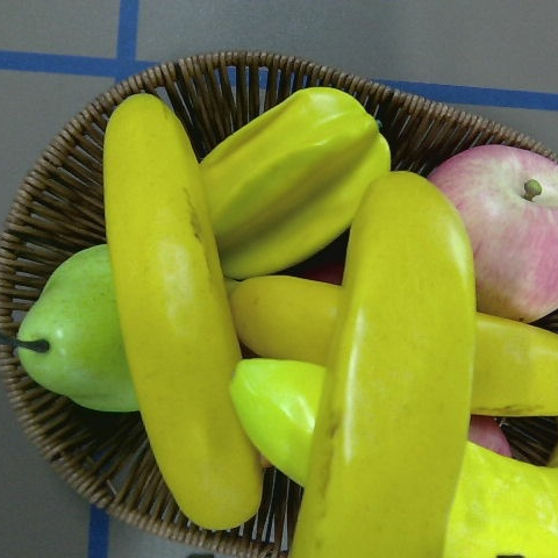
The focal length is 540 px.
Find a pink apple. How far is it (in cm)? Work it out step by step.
Location: (536, 243)
Edge pixels: (493, 146), (555, 309)
Apparent size = √((555 − 493)² + (309 − 146)²) = 174 px
True size ≈ 7.5 cm
Depth = focal length × true size / apparent size = 540 × 7.5 / 174 = 23.3 cm
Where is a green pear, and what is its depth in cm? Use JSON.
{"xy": [81, 366], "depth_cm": 19.2}
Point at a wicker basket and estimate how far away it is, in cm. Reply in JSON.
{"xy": [216, 92], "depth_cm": 26.1}
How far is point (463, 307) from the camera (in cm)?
15.1
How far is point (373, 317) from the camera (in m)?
0.147
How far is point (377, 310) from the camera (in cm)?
14.7
